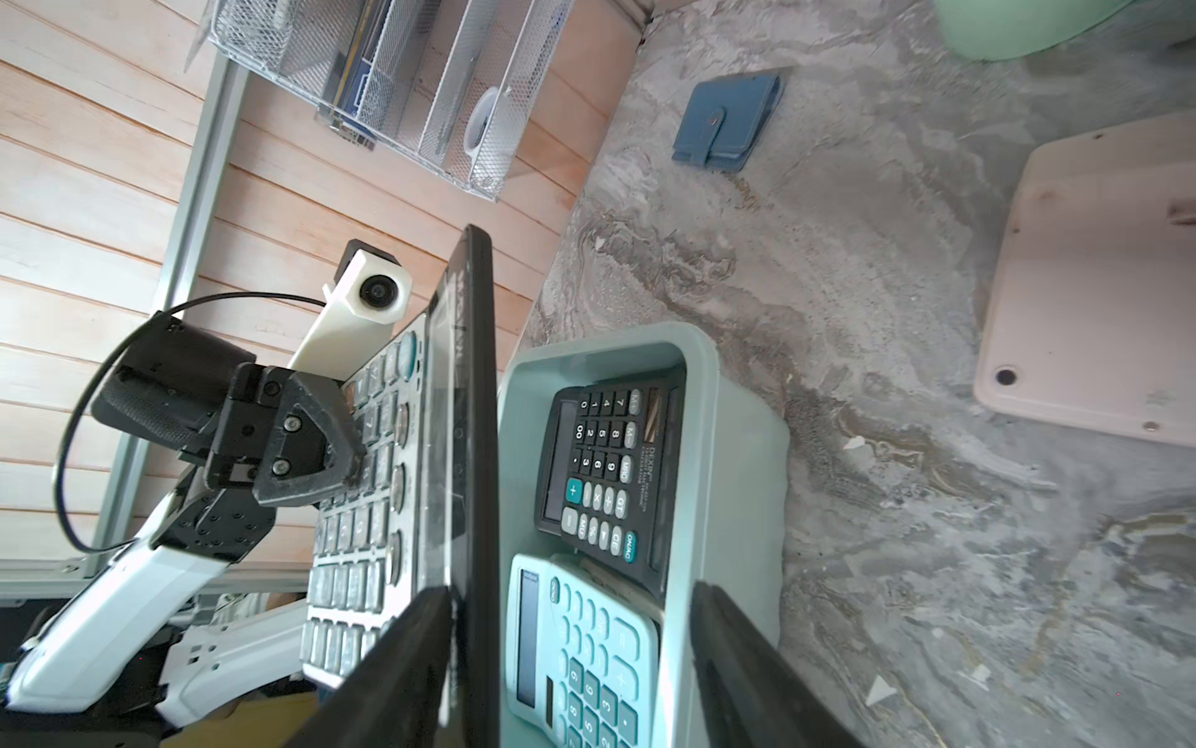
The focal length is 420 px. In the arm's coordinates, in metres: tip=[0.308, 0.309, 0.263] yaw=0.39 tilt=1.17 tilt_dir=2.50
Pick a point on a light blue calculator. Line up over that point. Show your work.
Light blue calculator: at (583, 650)
Going straight down, the gripper lands at: (916, 596)
Offset right in the picture ~ -0.172 m
Offset up in the picture ~ -0.033 m
Picture right, in the arm's axes = (cos(yaw), sin(yaw)) = (cos(0.39), sin(0.39)) = (0.925, 0.380)
Picture up, in the arm's axes = (-sin(yaw), cos(yaw)) = (-0.380, 0.925)
Move = offset right * picture right + offset up * picture up = -0.172 * (0.925, 0.380) + (-0.033) * (-0.380, 0.925) = (-0.147, -0.096) m
New position = tip + move = (0.308, 0.309) + (-0.147, -0.096) = (0.161, 0.213) m
Length of the move = sqrt((-0.147)**2 + (-0.096)**2) = 0.176 m
Lined up before the move (within 0.02 m)? 0.176 >= 0.02, so no
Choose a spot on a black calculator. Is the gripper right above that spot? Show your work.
Black calculator: at (612, 437)
Going straight down, the gripper lands at: (916, 596)
Offset right in the picture ~ -0.129 m
Offset up in the picture ~ 0.095 m
Picture right, in the arm's axes = (cos(yaw), sin(yaw)) = (cos(0.39), sin(0.39)) = (0.925, 0.380)
Picture up, in the arm's axes = (-sin(yaw), cos(yaw)) = (-0.380, 0.925)
Move = offset right * picture right + offset up * picture up = -0.129 * (0.925, 0.380) + 0.095 * (-0.380, 0.925) = (-0.155, 0.039) m
New position = tip + move = (0.308, 0.309) + (-0.155, 0.039) = (0.153, 0.348) m
Length of the move = sqrt((-0.155)**2 + 0.039**2) = 0.160 m
Lined up (within 0.02 m)? 0.160 >= 0.02, so no
